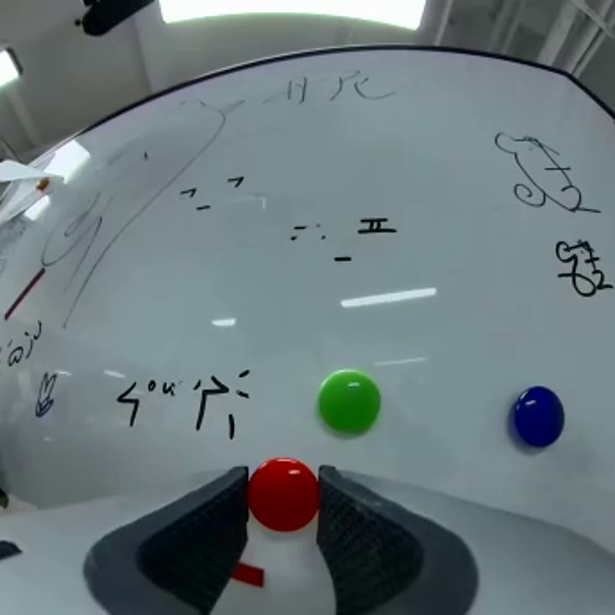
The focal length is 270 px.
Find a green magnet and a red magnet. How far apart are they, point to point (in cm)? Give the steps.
Green magnet: pixel (351, 401), depth ≈ 12.1 cm
Red magnet: pixel (283, 494), depth ≈ 10.4 cm
Gap in the image plane ≈ 4.8 cm
Depth gap = 12.1 − 10.4 = 1.7 cm
Straight-line distance = √(gap in the image plane² + depth gap²) = √(4.8² + 1.7²) = 5.1 cm
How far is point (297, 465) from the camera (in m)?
0.106
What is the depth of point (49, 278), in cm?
22.6
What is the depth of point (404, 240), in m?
0.153
